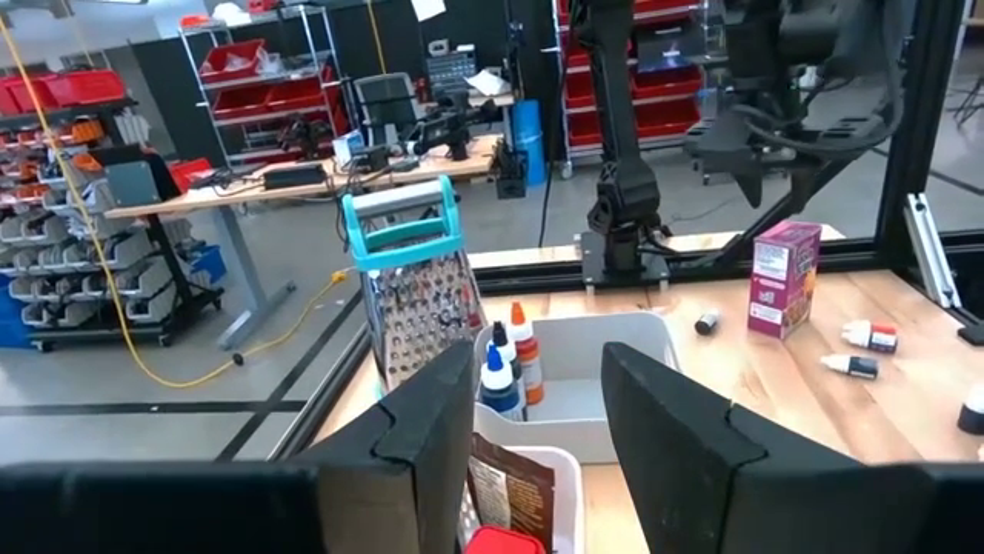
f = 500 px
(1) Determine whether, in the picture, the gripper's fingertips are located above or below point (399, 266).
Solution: below
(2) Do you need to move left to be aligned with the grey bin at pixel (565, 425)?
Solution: nope
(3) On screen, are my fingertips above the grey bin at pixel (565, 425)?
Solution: yep
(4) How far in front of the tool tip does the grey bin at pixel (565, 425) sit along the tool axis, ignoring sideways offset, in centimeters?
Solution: approx. 27.0 cm
